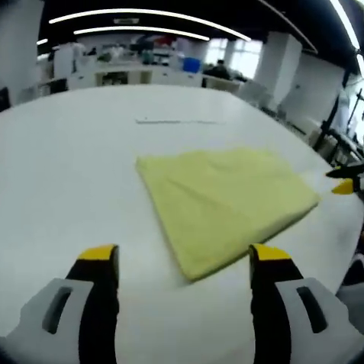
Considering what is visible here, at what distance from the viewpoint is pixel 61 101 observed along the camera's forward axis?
0.528 m

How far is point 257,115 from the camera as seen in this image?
0.726 m

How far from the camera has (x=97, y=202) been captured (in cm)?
21.0

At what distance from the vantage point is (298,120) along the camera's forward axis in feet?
11.369

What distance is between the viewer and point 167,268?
0.535 ft

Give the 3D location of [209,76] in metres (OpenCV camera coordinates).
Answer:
(0.440, -1.681, 2.177)

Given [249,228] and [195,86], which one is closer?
[249,228]

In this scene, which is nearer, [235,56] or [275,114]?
[275,114]

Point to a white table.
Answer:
(31, 175)

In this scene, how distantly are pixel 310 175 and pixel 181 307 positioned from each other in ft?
1.610

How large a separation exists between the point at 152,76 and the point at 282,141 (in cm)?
201.4

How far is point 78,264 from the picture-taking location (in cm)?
7.2

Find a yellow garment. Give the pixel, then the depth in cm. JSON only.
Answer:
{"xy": [226, 199], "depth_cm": 25.3}

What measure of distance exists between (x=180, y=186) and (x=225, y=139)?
240 mm

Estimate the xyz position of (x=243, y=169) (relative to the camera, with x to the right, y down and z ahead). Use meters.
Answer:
(0.129, -0.025, 0.322)

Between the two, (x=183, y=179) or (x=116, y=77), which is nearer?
(x=183, y=179)

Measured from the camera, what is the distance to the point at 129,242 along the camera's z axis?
178 mm

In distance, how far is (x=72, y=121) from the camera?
1.260 feet

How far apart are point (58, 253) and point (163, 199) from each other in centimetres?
16.8
